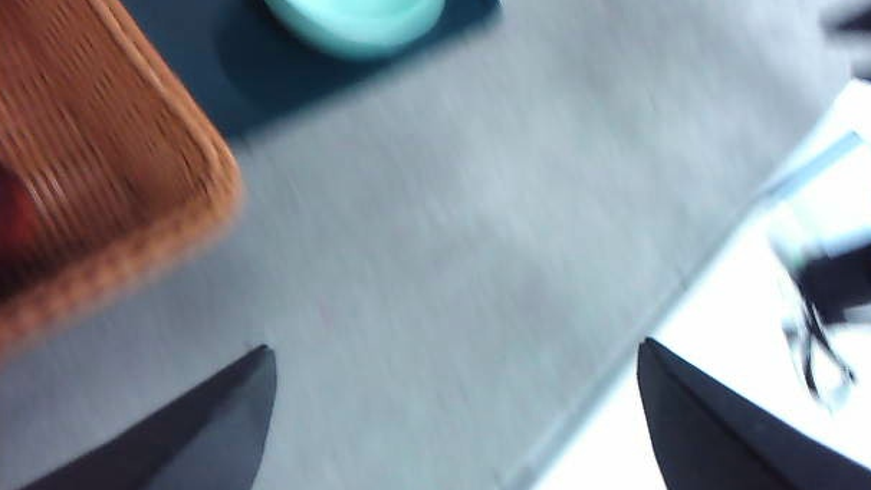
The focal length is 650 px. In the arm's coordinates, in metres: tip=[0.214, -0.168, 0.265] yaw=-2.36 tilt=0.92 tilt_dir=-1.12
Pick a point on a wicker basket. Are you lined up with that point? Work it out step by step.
Wicker basket: at (130, 174)
Going straight down, the gripper lands at: (268, 485)
Error right in the image ≈ -0.091 m
Error up in the image ≈ 0.141 m
Image right, in the arm's axes = (cos(yaw), sin(yaw)) = (cos(-2.36), sin(-2.36)) = (-0.710, -0.704)
Image up, in the arm's axes = (-sin(yaw), cos(yaw)) = (0.704, -0.710)
Move = error right × image right + error up × image up = -0.091 × (-0.710, -0.704) + 0.141 × (0.704, -0.710) = (0.164, -0.036) m
New position = tip + move = (0.214, -0.168) + (0.164, -0.036) = (0.378, -0.204) m
Distance to move = √(0.164² + (-0.036)²) = 0.168 m
Lined up (within 0.02 m)? 0.168 ≥ 0.02, so no
